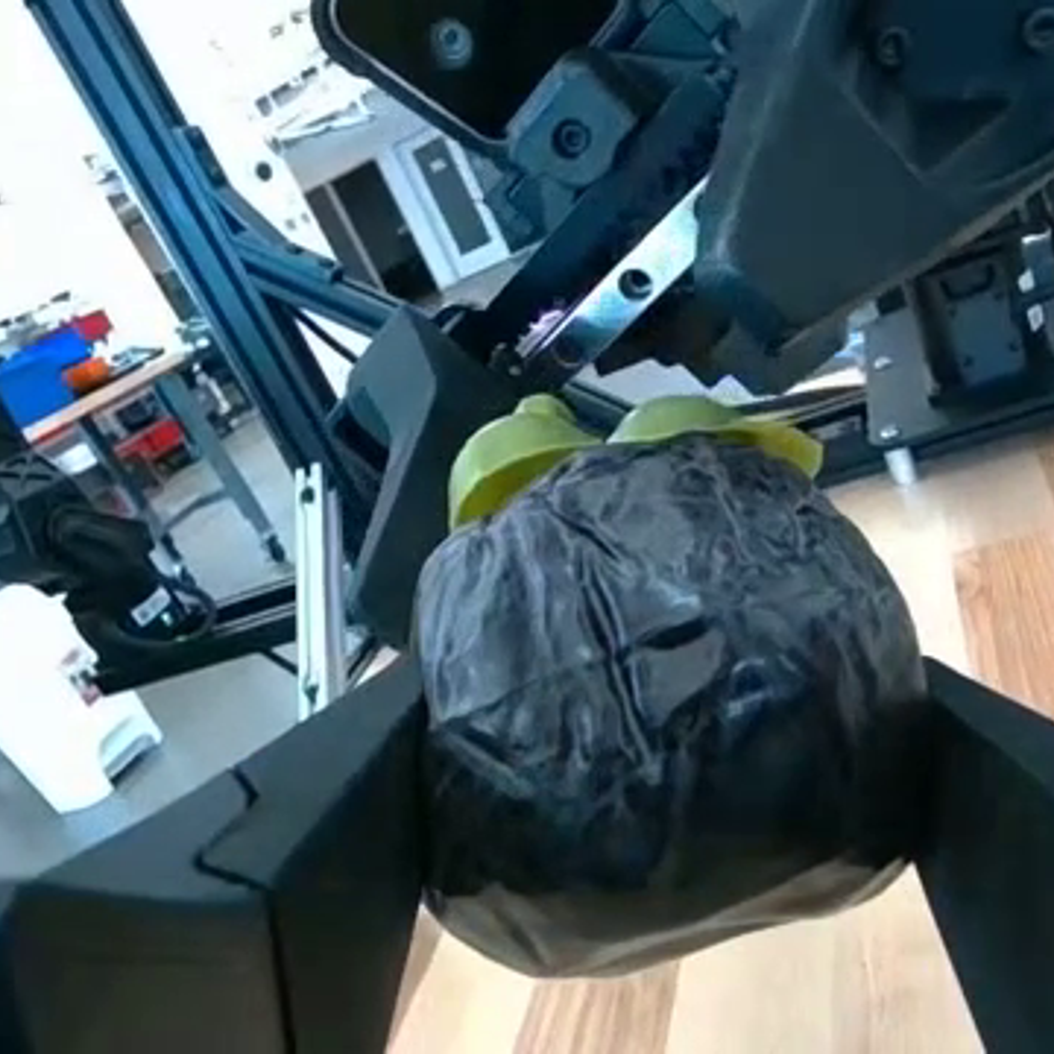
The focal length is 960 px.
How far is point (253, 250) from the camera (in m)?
0.510
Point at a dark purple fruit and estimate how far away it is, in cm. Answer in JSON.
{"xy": [660, 698], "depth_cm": 7.7}
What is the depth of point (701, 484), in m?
0.088
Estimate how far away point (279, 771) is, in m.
0.075
